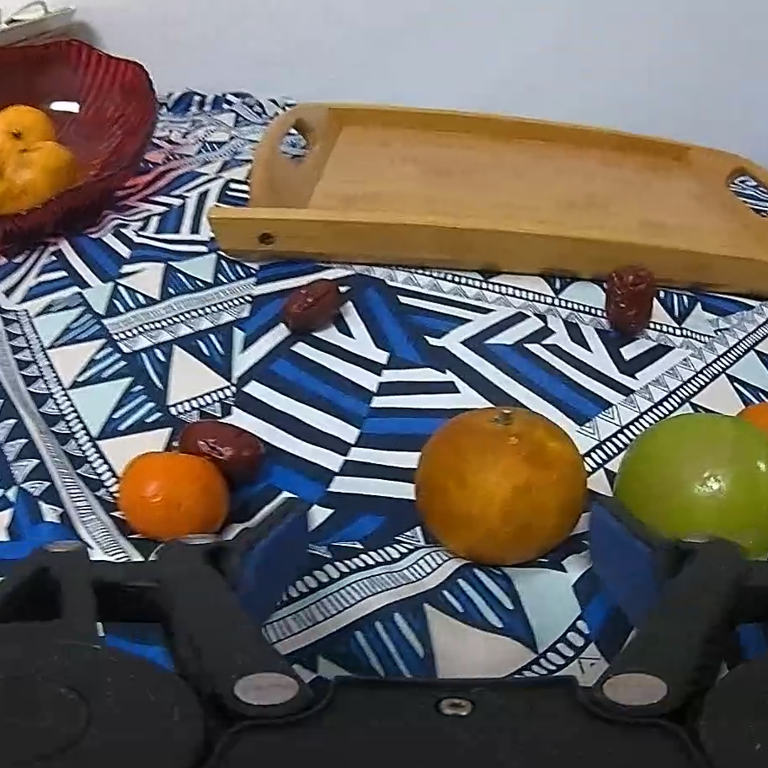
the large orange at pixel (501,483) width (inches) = 2.0
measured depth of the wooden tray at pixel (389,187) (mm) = 392
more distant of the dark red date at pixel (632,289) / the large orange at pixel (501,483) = dark red date
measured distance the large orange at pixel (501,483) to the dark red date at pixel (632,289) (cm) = 14.5
